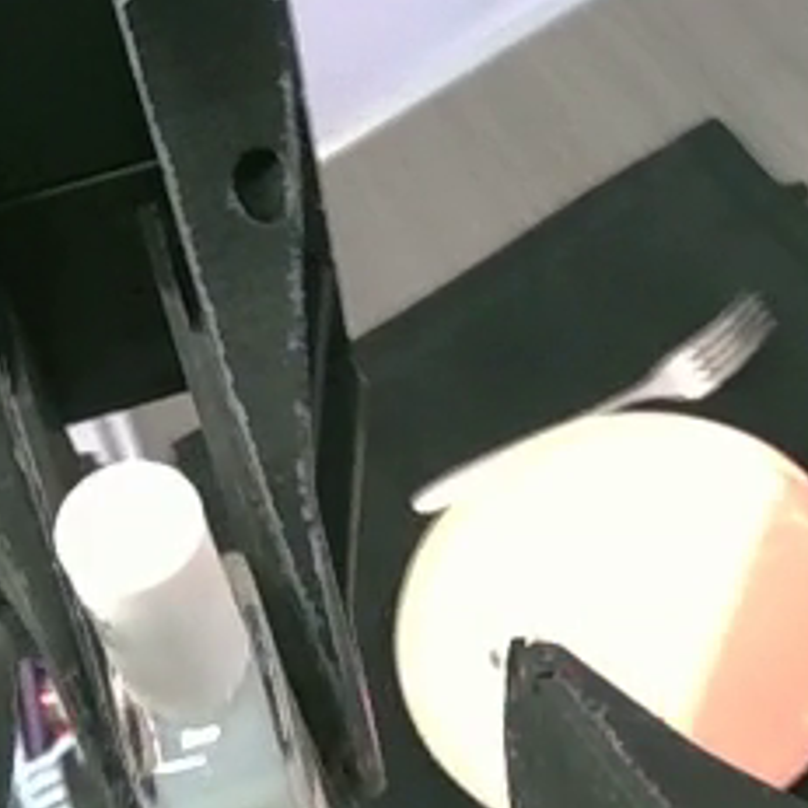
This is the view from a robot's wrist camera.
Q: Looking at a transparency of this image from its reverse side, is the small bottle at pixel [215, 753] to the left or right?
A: right
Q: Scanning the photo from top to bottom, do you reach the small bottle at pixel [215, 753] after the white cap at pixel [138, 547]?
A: yes
